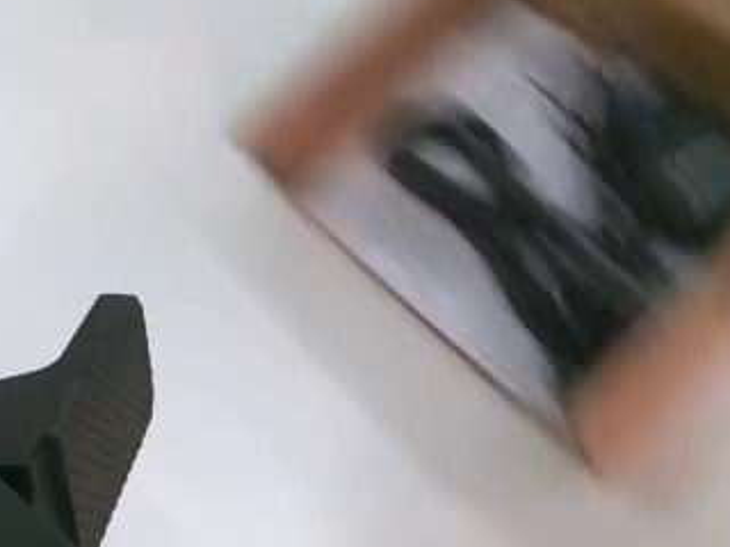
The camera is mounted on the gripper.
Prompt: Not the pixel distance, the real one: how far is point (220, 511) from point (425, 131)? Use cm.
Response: 21.1

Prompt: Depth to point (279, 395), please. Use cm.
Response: 48.4

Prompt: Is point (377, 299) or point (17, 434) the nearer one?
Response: point (17, 434)

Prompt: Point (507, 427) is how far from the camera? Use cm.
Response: 43.3

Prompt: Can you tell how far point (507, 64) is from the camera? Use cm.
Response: 52.5

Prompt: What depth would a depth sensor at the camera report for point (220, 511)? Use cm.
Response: 46.7

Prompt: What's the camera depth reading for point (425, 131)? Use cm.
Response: 50.4

